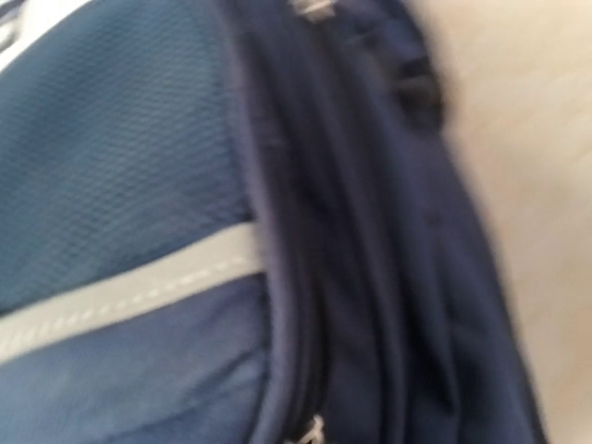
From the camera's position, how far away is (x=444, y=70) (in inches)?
11.05

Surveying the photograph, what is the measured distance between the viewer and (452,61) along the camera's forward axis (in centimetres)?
28.1

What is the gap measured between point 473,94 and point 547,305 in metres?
0.131

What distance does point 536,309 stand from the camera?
0.211m

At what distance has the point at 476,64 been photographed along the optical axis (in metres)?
0.273

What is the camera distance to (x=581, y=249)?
21.2 centimetres

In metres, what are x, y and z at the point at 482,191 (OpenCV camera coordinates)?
(0.103, -0.016, 0.244)

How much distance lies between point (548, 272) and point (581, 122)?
0.289 ft

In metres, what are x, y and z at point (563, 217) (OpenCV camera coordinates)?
(0.139, -0.002, 0.220)

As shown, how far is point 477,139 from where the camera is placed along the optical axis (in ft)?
0.838

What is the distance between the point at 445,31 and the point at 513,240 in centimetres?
15.0

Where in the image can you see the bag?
(139, 185)

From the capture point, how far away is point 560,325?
20.4cm

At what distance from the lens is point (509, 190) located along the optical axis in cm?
23.8

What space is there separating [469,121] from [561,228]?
0.268ft
